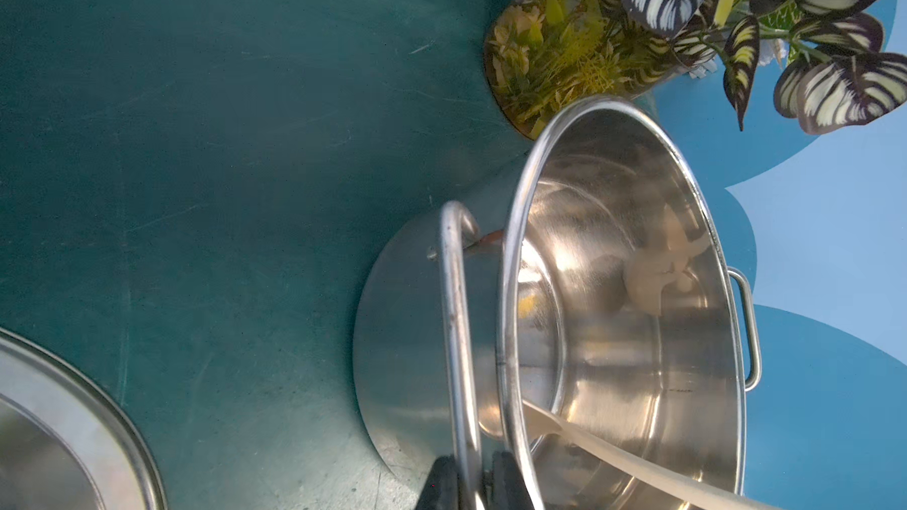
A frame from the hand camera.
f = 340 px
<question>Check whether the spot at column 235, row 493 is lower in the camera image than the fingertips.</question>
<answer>yes</answer>
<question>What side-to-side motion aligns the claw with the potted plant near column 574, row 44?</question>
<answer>8.8cm to the right</answer>
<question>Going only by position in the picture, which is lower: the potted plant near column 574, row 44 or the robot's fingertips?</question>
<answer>the robot's fingertips</answer>
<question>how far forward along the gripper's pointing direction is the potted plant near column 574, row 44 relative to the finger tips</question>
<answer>29.4cm</answer>
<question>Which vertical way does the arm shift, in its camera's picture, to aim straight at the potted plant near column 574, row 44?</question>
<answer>up</answer>
